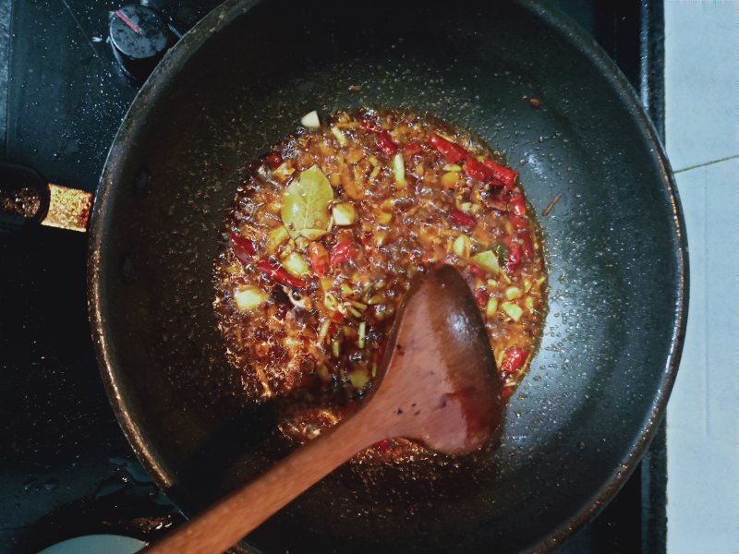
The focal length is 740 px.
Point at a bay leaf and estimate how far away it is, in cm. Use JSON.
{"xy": [308, 204], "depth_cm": 42.3}
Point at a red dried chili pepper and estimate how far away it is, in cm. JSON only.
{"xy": [280, 275], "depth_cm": 42.4}
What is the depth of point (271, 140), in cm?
43.7
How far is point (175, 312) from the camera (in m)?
0.41
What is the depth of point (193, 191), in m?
0.41
